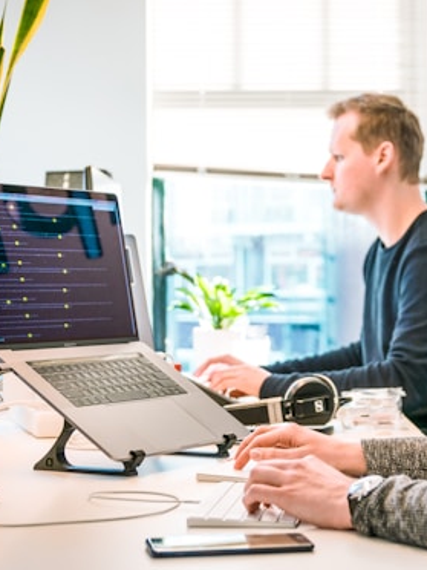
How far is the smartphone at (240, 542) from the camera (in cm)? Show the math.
Opposite edges: (145, 547), (310, 541)
Physical size across the view ≈ 17.6 cm
Size in the image = sqrt((310 - 145)^2 + (547 - 541)^2) = 165 px
Focal length ≈ 1040 px
Depth = focal length * physical size / size in the image = 1040 * 17.6 / 165 = 110.9 cm
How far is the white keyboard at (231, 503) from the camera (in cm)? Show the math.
Opposite edges: (186, 522), (299, 522)
Physical size across the view ≈ 13.4 cm
Size in the image = 299 - 186 = 113 px
Depth = focal length * physical size / size in the image = 1040 * 13.4 / 113 = 123.3 cm
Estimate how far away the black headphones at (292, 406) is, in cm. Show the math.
Opposite edges: (238, 421), (336, 387)
Physical size across the view ≈ 19.8 cm
Size in the image = sqrt((336 - 238)^2 + (421 - 387)^2) = 104 px
Depth = focal length * physical size / size in the image = 1040 * 19.8 / 104 = 198.0 cm
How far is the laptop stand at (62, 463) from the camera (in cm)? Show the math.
Opposite edges: (49, 448), (146, 456)
Physical size across the view ≈ 14.1 cm
Size in the image = sqrt((146 - 49)^2 + (456 - 448)^2) = 97 px
Depth = focal length * physical size / size in the image = 1040 * 14.1 / 97 = 151.2 cm
